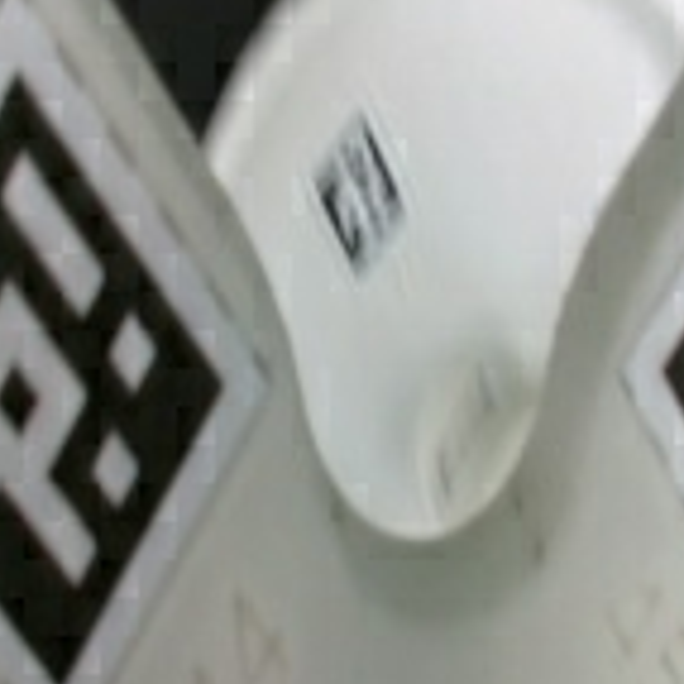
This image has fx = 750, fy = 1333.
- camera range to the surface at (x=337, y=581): 6.6 centimetres
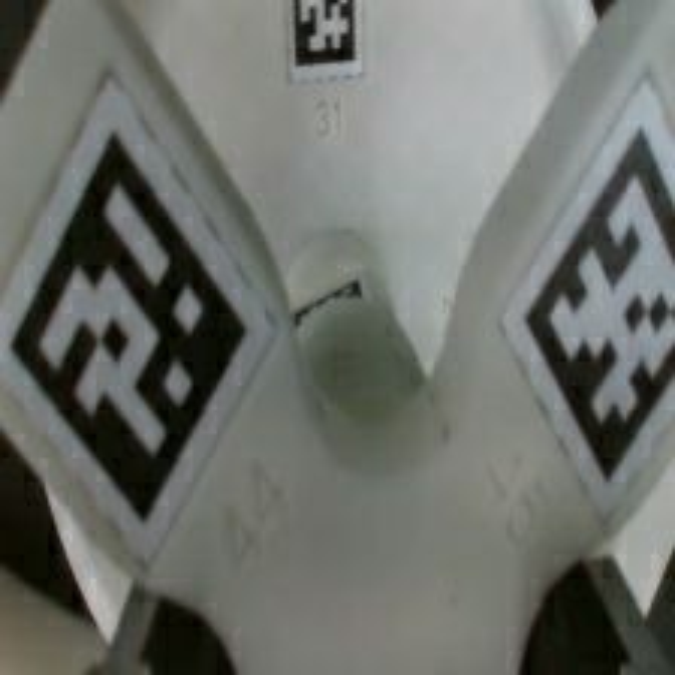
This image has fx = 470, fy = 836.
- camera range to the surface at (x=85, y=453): 5.9 centimetres
